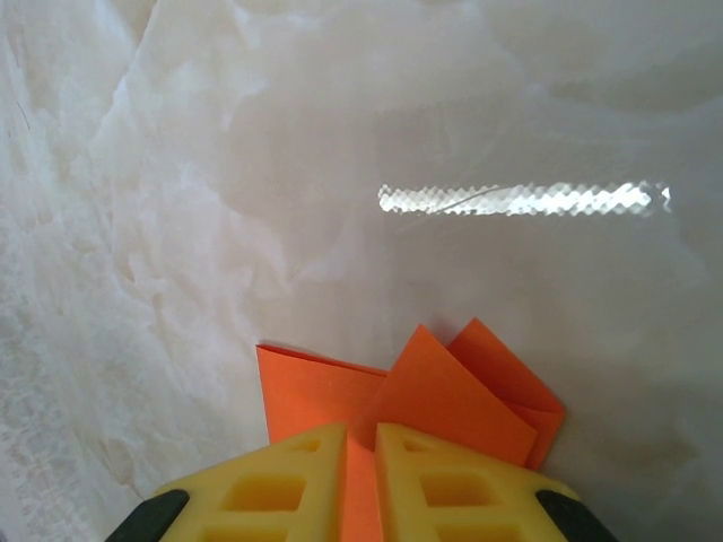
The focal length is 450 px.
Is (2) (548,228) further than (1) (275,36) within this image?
No

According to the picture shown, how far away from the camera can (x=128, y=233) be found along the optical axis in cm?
14.7

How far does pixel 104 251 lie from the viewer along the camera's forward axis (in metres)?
0.162

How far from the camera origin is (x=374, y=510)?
0.100 meters

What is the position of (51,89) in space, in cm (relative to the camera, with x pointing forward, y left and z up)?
(15.9, 11.3, 6.7)

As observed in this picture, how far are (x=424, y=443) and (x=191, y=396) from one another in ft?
0.311

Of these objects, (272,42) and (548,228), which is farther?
(272,42)

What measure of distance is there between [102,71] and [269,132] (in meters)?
0.077

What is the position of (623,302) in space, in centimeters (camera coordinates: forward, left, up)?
(6.1, -3.6, -0.4)

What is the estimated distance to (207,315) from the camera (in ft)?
0.418

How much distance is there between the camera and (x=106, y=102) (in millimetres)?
136

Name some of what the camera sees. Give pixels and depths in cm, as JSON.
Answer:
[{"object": "paper", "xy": [451, 395], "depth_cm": 7.9}]

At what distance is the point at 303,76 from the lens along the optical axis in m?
0.086

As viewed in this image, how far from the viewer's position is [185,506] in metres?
0.060

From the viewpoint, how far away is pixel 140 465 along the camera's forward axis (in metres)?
0.190

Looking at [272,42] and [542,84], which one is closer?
[542,84]

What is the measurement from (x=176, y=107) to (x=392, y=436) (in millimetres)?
96

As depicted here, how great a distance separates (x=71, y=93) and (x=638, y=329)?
0.583ft
